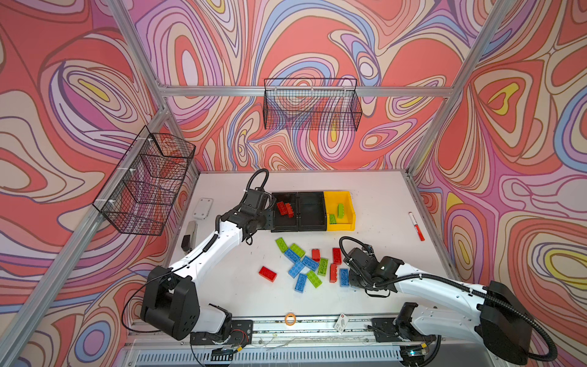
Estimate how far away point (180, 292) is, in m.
0.408
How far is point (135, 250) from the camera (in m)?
0.796
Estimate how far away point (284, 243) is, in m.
0.948
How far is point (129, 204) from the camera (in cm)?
72.8
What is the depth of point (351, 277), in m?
0.754
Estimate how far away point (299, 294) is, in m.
0.828
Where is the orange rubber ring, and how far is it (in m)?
(290, 314), 0.771 m
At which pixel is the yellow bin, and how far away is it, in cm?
(332, 199), 107.8 cm
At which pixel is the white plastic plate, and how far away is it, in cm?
(204, 206), 107.3 cm
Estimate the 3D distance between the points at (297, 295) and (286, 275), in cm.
8.4
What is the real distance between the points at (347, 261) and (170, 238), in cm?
80.0
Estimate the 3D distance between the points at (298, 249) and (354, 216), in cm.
28.0
